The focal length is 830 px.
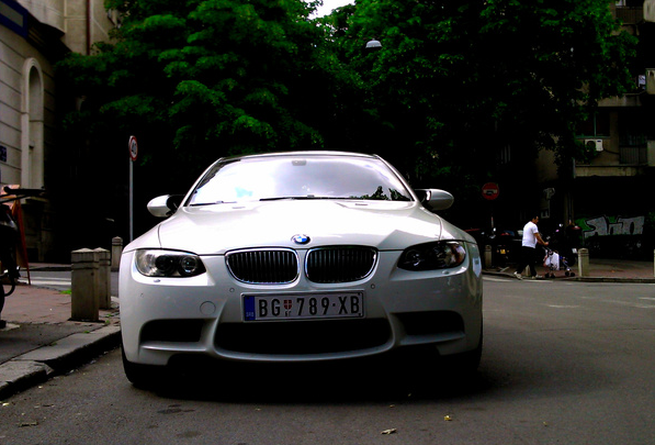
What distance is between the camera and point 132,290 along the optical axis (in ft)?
15.3

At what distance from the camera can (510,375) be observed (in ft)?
17.5

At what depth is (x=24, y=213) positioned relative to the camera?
78.6 feet

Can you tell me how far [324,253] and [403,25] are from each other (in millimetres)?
23500

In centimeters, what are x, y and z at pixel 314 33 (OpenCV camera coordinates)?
(-43, -619, 2719)

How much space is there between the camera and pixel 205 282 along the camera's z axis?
4422 mm

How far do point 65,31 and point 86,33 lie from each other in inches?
107

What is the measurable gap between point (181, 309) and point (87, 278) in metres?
3.81

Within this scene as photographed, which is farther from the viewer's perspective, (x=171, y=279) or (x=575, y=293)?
(x=575, y=293)

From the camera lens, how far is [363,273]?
4.45 meters

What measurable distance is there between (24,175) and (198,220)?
2005cm

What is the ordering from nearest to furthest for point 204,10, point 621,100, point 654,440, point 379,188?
point 654,440, point 379,188, point 204,10, point 621,100

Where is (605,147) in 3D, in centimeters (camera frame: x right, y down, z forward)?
(1111, -299, 3320)

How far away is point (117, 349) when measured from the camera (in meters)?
6.95

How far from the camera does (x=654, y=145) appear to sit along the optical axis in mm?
31934

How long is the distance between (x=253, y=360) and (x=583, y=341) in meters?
3.68

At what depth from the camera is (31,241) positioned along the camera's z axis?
24407 millimetres

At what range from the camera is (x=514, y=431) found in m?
3.83

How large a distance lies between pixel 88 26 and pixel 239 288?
26.8m

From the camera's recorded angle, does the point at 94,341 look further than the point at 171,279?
Yes

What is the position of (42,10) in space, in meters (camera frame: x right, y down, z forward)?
(-8.40, -6.23, 24.38)

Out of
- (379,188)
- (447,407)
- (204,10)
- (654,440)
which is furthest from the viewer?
(204,10)

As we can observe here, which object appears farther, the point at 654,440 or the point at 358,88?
the point at 358,88
